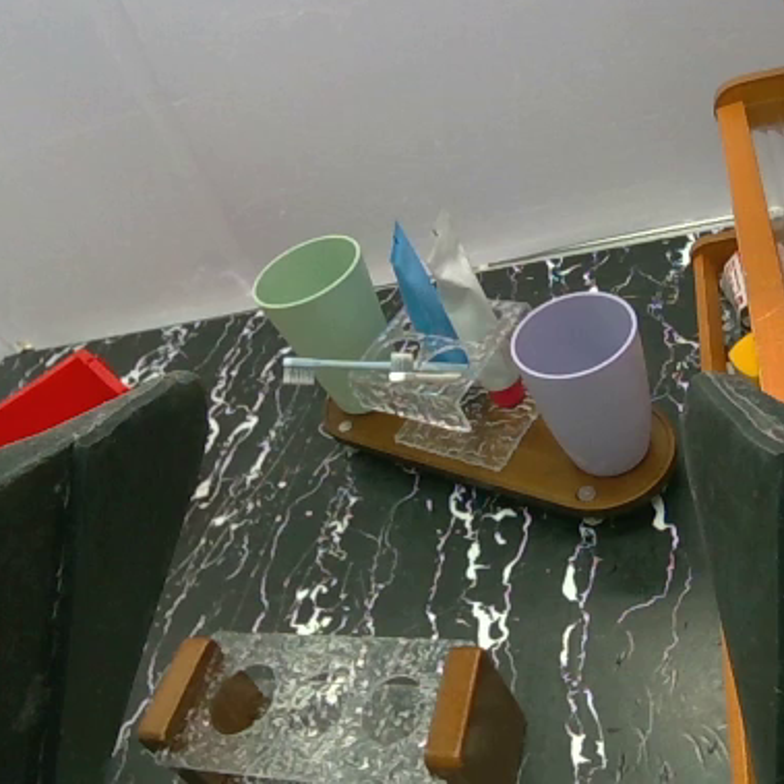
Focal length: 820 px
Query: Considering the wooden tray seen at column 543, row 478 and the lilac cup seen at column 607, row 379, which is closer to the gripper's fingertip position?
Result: The lilac cup.
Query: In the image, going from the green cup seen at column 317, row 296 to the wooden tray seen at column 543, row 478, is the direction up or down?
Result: Down.
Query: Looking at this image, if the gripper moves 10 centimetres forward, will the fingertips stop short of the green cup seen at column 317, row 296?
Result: Yes.
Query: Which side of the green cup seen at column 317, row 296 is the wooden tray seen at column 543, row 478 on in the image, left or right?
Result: Right.
